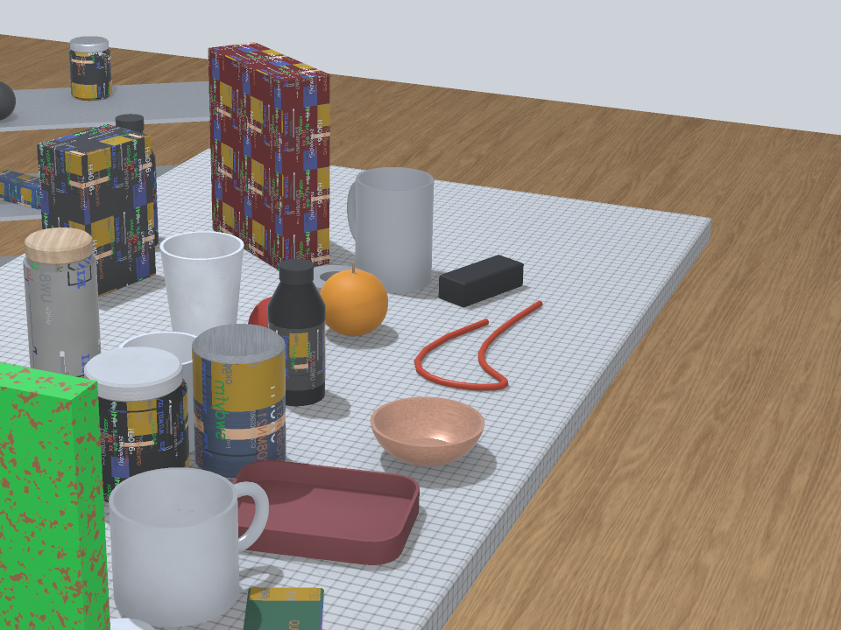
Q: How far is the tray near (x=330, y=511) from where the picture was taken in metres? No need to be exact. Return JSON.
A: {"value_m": 1.3}
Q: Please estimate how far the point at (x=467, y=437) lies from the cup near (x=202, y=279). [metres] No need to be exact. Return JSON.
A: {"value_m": 0.3}
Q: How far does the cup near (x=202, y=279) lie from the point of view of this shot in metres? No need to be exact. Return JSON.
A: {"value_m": 1.6}
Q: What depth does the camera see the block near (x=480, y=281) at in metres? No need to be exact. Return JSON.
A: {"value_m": 1.8}
